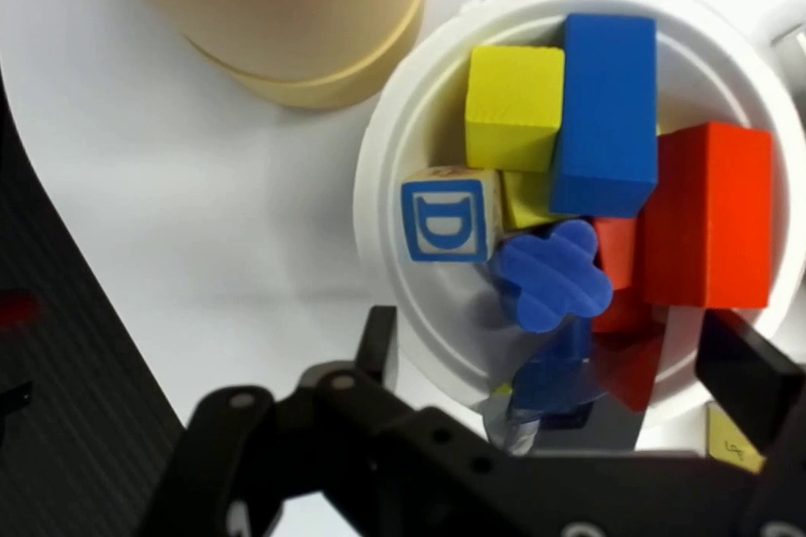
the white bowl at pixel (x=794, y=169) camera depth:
18.3 centimetres.
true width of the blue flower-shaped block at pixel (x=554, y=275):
3.2 centimetres.
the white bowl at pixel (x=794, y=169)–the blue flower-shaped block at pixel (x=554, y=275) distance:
8.5 centimetres.
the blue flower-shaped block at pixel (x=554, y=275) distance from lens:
18.6 centimetres.
